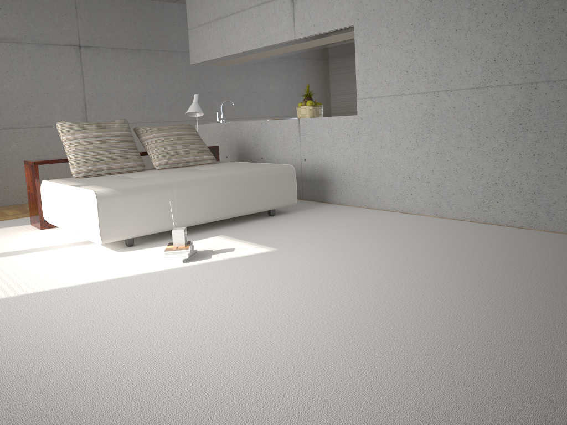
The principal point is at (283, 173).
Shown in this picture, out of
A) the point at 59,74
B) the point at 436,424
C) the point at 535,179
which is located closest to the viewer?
the point at 436,424

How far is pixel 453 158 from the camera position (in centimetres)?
449

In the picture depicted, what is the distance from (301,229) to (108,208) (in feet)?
5.47

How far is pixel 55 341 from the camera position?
7.71ft

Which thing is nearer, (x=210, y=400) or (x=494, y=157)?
(x=210, y=400)

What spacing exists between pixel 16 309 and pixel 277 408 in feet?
6.16

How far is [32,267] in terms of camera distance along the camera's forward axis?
3.69m

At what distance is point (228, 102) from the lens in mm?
9392

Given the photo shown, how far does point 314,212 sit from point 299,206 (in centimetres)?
41

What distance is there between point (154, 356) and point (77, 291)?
118cm

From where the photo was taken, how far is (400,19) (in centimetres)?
475

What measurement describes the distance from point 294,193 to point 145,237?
5.28 ft

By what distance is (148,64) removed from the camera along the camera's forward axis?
830cm

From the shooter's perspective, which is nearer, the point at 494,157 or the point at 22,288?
the point at 22,288

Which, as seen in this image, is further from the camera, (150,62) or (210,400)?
(150,62)

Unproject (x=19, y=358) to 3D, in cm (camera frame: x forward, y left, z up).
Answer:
(218, 118, -83)

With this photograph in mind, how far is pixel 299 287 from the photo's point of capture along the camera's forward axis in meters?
2.92

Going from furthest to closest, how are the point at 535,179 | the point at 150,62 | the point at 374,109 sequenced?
1. the point at 150,62
2. the point at 374,109
3. the point at 535,179

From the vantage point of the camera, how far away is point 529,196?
4.00 metres

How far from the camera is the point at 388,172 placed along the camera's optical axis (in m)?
5.06

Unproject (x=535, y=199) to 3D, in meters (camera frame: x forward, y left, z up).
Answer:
(3.97, -2.04, -0.21)

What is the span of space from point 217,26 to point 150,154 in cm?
255

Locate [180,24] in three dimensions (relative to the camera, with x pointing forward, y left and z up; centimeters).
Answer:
(865, 182, 263)
